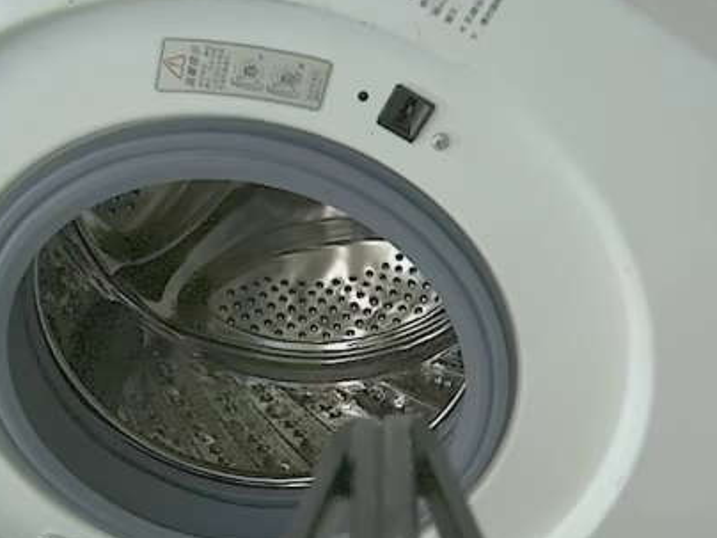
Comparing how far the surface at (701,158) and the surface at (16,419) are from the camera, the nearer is the surface at (701,158).
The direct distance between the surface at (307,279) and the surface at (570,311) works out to 466 millimeters.
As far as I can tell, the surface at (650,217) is 447 millimeters from the camera.
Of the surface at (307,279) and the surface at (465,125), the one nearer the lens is the surface at (465,125).
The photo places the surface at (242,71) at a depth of 442 millimeters.
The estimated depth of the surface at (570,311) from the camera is 497 millimeters.
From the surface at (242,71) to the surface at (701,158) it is 224 millimeters.
